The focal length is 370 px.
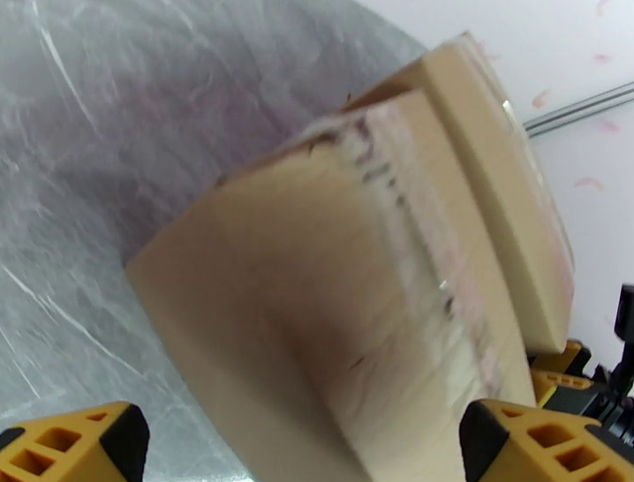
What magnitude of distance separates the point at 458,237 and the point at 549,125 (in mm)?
784

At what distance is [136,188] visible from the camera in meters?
0.234

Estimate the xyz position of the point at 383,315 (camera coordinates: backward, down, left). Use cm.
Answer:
(-12.1, 2.5, -2.2)

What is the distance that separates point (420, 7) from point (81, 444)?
0.596 m

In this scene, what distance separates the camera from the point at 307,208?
4.44 inches

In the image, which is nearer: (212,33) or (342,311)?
(342,311)

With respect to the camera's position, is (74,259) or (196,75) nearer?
(74,259)

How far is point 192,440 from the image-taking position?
0.221m

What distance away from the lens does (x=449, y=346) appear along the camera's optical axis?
0.139 meters

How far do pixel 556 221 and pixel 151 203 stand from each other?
0.314 meters

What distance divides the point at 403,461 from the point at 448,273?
7.8 centimetres

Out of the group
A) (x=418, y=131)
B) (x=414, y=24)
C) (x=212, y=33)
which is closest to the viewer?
(x=418, y=131)

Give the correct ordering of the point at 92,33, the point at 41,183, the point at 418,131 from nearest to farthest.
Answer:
the point at 418,131
the point at 41,183
the point at 92,33

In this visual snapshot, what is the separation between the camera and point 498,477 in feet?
0.220

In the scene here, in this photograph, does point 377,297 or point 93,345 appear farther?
point 93,345

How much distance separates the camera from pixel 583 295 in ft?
2.059

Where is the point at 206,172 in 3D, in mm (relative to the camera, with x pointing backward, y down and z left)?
(-269, -52, 83)

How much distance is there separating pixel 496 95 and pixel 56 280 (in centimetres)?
32.1

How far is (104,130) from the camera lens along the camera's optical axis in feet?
0.734

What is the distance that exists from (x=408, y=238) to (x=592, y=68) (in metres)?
0.741

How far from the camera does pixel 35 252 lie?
183 millimetres

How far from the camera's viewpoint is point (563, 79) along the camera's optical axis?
1.879ft

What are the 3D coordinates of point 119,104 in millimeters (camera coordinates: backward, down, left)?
(-233, -102, 146)
